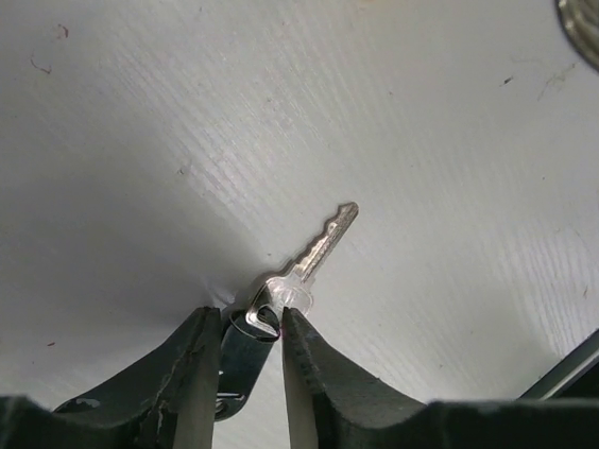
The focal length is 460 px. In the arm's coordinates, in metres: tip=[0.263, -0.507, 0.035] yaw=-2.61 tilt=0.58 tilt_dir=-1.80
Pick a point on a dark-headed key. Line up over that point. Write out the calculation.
Dark-headed key: pixel (324, 242)
Going straight down, the gripper lands at: (249, 315)
Gap right in the image ≈ 0.028 m
Gap up in the image ≈ 0.020 m
Image right, in the arm's axes = (cos(yaw), sin(yaw)) = (cos(-2.61), sin(-2.61)) = (-0.862, -0.507)
Image up, in the arm's axes = (-sin(yaw), cos(yaw)) = (0.507, -0.862)
Move = gap right * image right + gap up * image up = 0.028 * (-0.862, -0.507) + 0.020 * (0.507, -0.862) = (-0.014, -0.031) m
New position = tip + move = (0.263, -0.507) + (-0.014, -0.031) = (0.249, -0.538) m
Distance to move = sqrt((-0.014)^2 + (-0.031)^2) = 0.034 m
Lined up already (within 0.02 m)? 0.034 >= 0.02, so no
